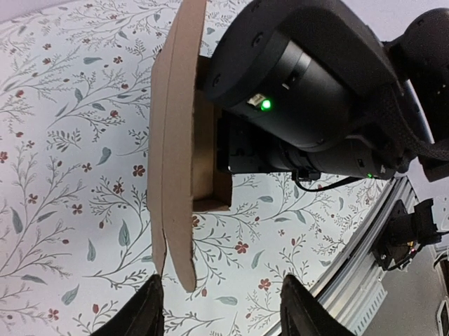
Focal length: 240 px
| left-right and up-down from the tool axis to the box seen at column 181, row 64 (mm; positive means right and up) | (-22, 85) |
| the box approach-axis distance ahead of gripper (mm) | 63 |
